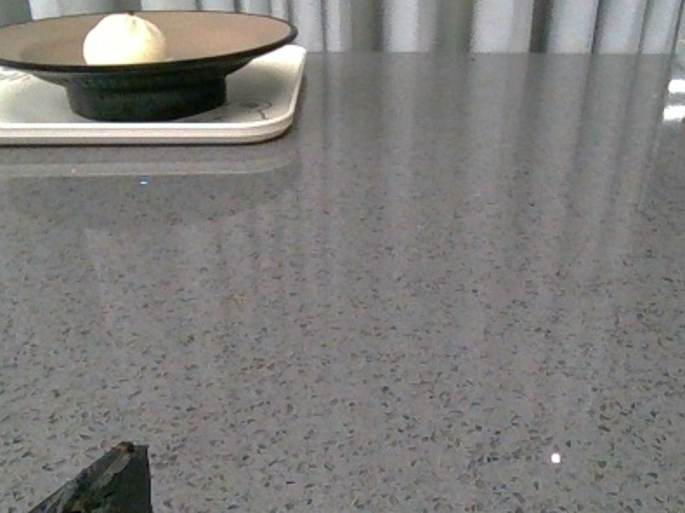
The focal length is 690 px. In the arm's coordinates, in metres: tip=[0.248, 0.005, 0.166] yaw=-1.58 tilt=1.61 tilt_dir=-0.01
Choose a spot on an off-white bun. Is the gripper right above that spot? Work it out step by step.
Off-white bun: at (123, 37)
Spot straight below the gripper: below the image
Offset right in the image ≈ -0.167 m
Offset up in the image ≈ 0.410 m
Image right, in the arm's axes = (cos(yaw), sin(yaw)) = (cos(-1.58), sin(-1.58)) = (-0.009, -1.000)
Image up, in the arm's axes = (-sin(yaw), cos(yaw)) = (1.000, -0.009)
Move = offset right × image right + offset up × image up = -0.167 × (-0.009, -1.000) + 0.410 × (1.000, -0.009) = (0.412, 0.163) m
Goal = tip + move = (0.248, 0.005) + (0.412, 0.163) = (0.660, 0.168) m
Length of the move = √(0.412² + 0.163²) = 0.443 m
Lined up (within 0.02 m)? 0.443 ≥ 0.02, so no
